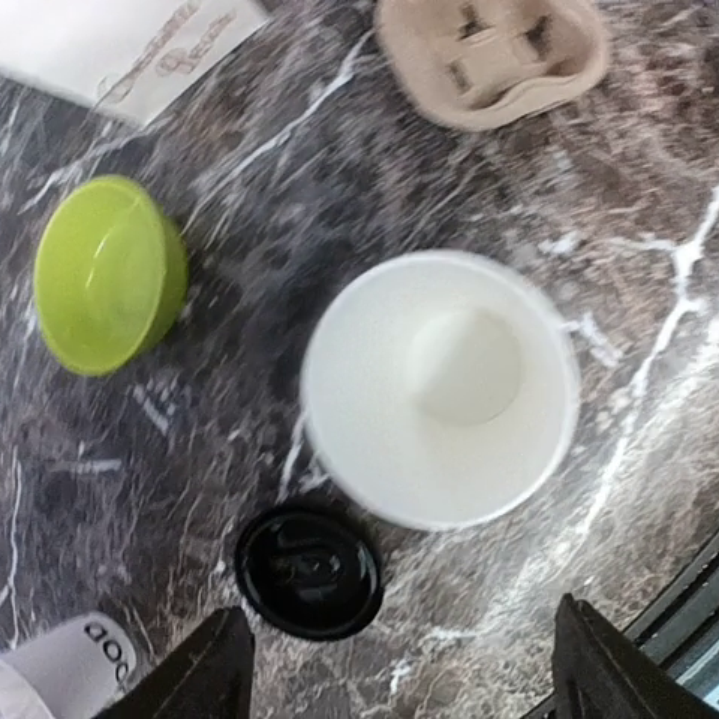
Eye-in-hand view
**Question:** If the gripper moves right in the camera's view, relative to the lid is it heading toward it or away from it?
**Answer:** away from it

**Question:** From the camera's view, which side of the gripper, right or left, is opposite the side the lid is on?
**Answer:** right

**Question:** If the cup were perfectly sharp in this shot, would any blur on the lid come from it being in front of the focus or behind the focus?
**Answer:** behind the focus

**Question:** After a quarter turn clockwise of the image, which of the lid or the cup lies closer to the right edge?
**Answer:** the cup

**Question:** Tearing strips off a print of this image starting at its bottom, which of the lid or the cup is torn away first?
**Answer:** the lid

